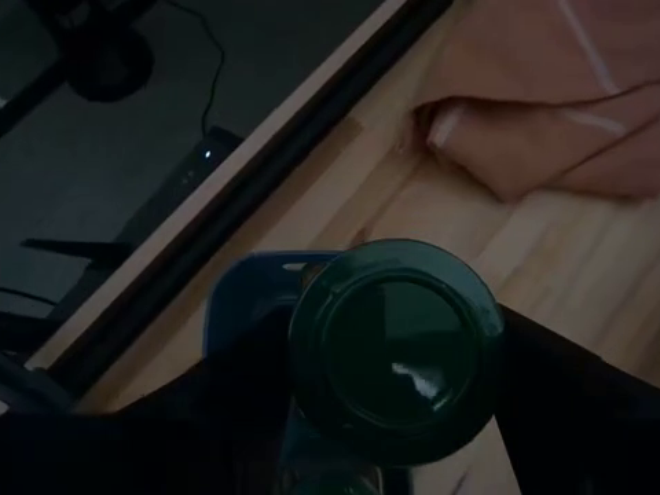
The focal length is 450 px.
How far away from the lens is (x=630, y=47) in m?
0.301

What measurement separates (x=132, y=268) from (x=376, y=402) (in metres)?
0.235

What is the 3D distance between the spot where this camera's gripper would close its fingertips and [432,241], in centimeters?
19.2

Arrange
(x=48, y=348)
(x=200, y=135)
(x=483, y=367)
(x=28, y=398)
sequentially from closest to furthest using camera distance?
(x=483, y=367)
(x=28, y=398)
(x=48, y=348)
(x=200, y=135)

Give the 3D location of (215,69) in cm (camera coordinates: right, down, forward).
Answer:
(-33.5, -52.0, 131.3)

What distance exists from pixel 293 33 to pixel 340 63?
1.156 meters

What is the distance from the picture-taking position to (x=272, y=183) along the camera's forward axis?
0.970ft

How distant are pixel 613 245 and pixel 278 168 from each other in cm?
22.8

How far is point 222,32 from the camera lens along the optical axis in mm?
1354

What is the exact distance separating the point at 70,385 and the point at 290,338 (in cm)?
22.5

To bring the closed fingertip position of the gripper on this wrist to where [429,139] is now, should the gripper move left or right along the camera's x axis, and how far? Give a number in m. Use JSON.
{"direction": "right", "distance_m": 0.050}

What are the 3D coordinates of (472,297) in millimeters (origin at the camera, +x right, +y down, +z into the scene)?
(29, 10, 88)

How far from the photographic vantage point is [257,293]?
10.72 inches

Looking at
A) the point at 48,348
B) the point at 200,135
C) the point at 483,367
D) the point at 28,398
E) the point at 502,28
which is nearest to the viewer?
the point at 483,367

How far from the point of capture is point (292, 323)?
9.4 centimetres

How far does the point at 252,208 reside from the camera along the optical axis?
29.4 cm

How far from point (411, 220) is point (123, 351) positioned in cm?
20.0

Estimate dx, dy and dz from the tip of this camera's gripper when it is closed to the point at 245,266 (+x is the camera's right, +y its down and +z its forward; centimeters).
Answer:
(-5.9, -1.0, 12.9)

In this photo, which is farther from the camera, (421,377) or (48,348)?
(48,348)

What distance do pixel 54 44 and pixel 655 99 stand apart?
1.555 metres

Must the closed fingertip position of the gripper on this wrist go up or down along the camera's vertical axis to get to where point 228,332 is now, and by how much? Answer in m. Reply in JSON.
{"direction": "down", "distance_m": 0.027}

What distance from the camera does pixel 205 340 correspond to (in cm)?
22.0

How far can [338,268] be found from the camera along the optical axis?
93 millimetres

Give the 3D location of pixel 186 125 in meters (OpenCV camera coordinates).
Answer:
(-0.401, -0.341, 1.261)

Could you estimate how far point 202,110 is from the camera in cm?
127.3

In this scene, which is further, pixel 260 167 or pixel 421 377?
pixel 260 167

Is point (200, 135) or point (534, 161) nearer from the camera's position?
point (534, 161)
